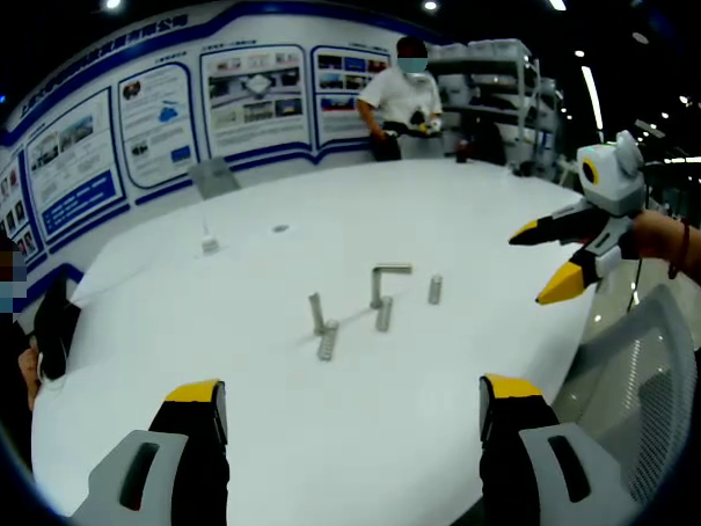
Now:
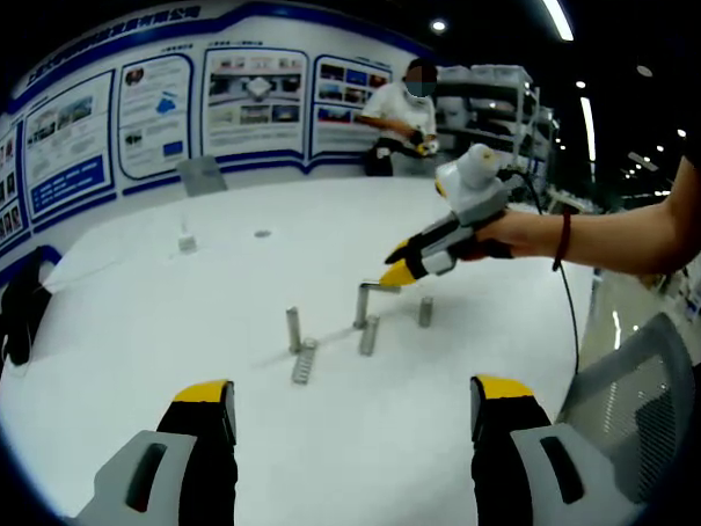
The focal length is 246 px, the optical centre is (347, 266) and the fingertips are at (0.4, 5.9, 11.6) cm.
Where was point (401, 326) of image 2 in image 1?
[414, 304]
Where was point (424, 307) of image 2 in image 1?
[434, 286]
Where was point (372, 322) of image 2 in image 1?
[387, 302]
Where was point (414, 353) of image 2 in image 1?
[426, 328]
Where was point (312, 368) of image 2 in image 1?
[335, 346]
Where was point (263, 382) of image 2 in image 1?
[290, 363]
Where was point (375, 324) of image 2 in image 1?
[390, 304]
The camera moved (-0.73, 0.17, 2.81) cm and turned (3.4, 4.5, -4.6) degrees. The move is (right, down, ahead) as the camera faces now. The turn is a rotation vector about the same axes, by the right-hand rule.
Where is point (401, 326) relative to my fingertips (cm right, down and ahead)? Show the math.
Same point in image 1: (414, 304)
Lens distortion: too large to triangulate
Depth ≈ 29.9 cm
Right of the camera ≈ 6.8 cm
Down from the camera ≈ 7.6 cm
From the fingertips = (right, down, depth) − fingertips = (6.8, 7.6, 29.9) − (0.4, 5.9, 11.6) = (6.4, 1.7, 18.3) cm
Would closing now pinch that exact spot? no
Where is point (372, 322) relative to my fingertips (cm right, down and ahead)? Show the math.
Same point in image 1: (387, 302)
Lens distortion: small
Corrected for the turn = (387, 302) rotated by (-3.4, -4.5, 4.6) degrees = (364, 319)
Parallax in x = 364 − 372 = -8 px, too small to triangulate
Depth ≈ 29.0 cm
Right of the camera ≈ 3.0 cm
Down from the camera ≈ 6.8 cm
From the fingertips = (right, down, depth) − fingertips = (3.0, 6.8, 29.0) − (0.4, 5.9, 11.6) = (2.6, 0.9, 17.4) cm
Would closing now pinch that exact spot? no
